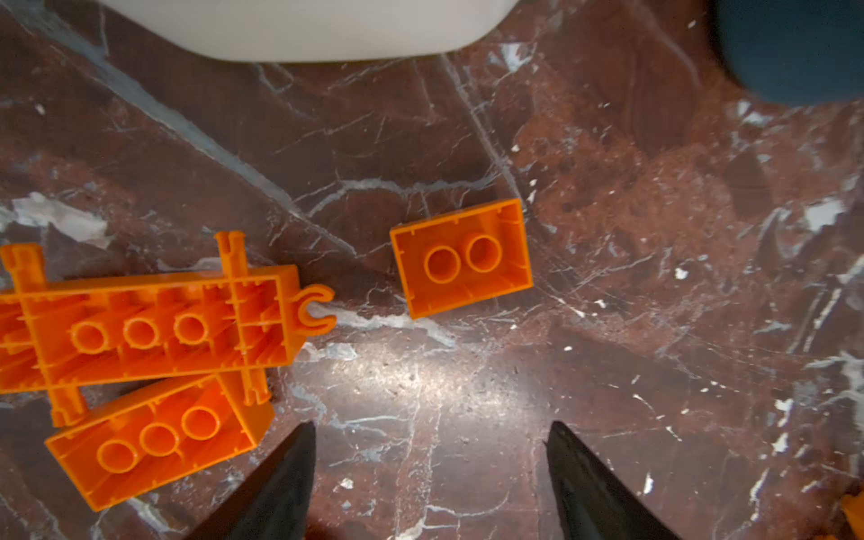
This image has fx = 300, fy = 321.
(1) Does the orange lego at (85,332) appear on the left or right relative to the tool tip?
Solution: Left.
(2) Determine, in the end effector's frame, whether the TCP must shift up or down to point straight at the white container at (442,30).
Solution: Up.
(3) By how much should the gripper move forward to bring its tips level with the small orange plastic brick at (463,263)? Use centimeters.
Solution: Around 4.2 cm.
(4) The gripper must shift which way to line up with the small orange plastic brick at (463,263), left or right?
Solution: Right.
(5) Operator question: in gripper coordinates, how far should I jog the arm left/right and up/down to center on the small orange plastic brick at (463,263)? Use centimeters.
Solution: Right 1.4 cm and up 3.8 cm.
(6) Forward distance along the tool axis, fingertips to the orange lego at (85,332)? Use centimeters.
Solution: Around 2.3 cm.
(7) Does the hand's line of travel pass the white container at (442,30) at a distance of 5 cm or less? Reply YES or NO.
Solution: NO.
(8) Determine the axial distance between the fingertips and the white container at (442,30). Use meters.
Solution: Around 0.077 m.
